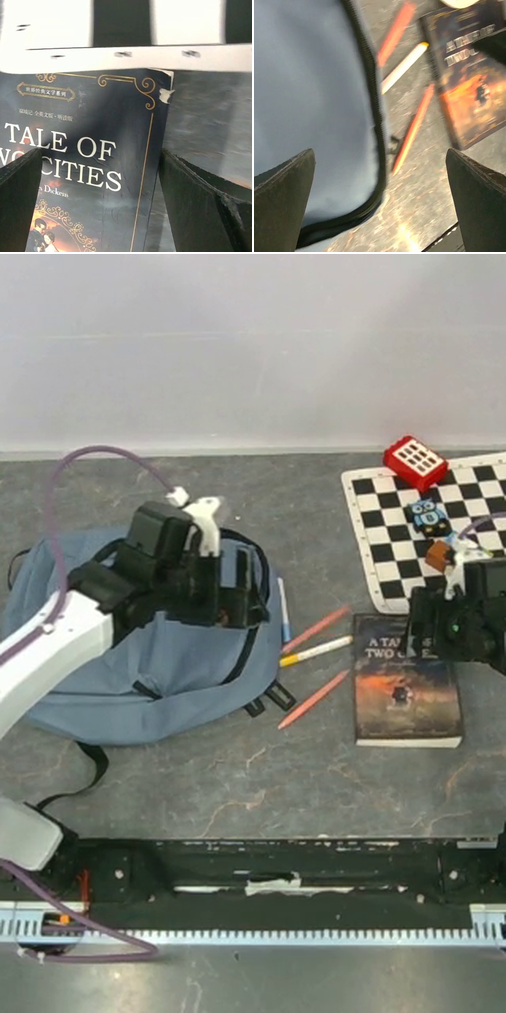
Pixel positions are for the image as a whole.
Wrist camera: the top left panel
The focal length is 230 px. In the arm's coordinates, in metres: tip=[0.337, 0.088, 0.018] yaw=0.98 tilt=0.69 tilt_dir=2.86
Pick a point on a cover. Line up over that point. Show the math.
Cover: pixel (64, 142)
Where the gripper would land: (99, 152)
Error right in the image ≈ -0.021 m
Error up in the image ≈ 0.008 m
Image right, in the arm's axes = (cos(yaw), sin(yaw)) = (cos(0.98), sin(0.98)) = (0.557, 0.830)
Image up, in the arm's axes = (-sin(yaw), cos(yaw)) = (-0.830, 0.557)
Move = error right * image right + error up * image up = -0.021 * (0.557, 0.830) + 0.008 * (-0.830, 0.557) = (-0.018, -0.013) m
Target = tip + move = (0.337, 0.088) + (-0.018, -0.013) = (0.319, 0.075) m
Distance to move = sqrt((-0.018)^2 + (-0.013)^2) = 0.022 m
Lined up already (within 0.02 m)? 0.022 >= 0.02, so no
